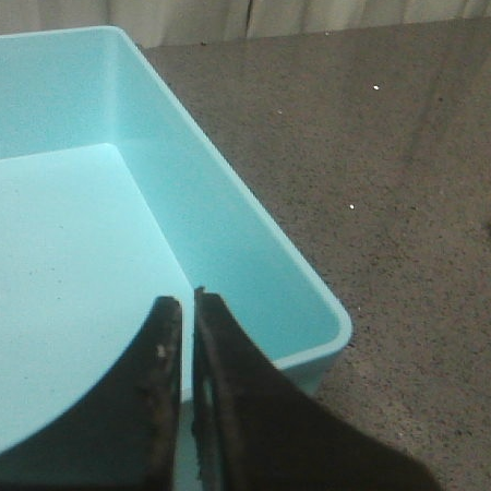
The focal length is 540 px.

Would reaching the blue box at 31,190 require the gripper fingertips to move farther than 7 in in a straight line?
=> Yes.
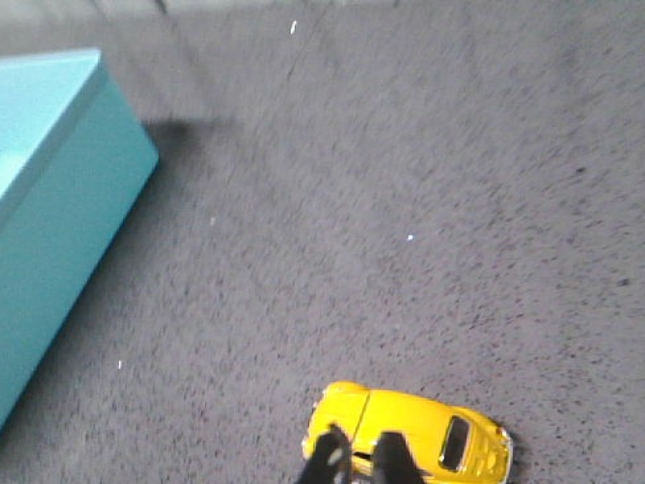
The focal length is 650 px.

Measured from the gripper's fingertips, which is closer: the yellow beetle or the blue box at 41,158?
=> yellow beetle
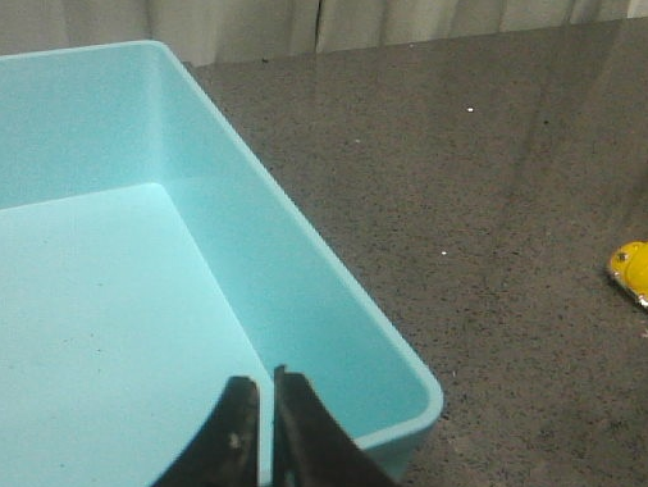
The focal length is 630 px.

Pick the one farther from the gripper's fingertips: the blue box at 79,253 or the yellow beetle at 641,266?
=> yellow beetle
